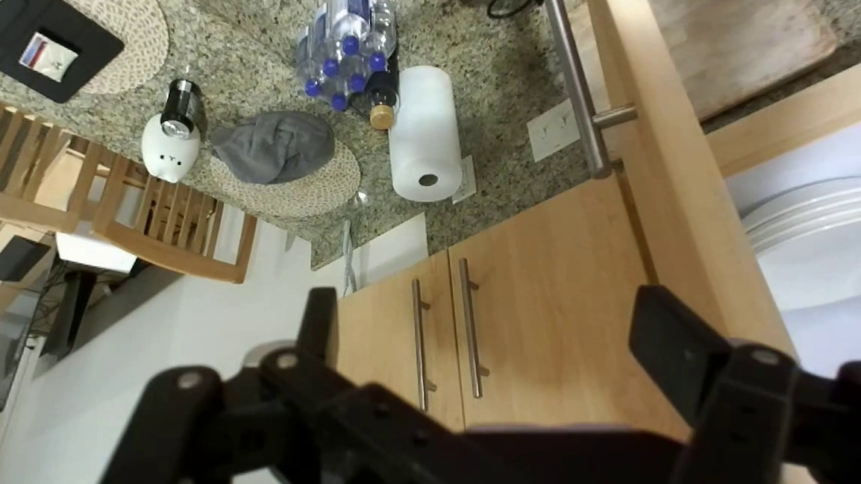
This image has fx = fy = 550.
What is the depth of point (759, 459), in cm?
8.1
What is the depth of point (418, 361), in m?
0.796
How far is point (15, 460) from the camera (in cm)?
309.0
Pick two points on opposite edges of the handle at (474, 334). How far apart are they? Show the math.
Physical size: about 19.8 cm
Endpoints: (466, 260), (482, 396)
Size in the image = sqrt((482 - 466)^2 + (396 - 260)^2) = 137 px
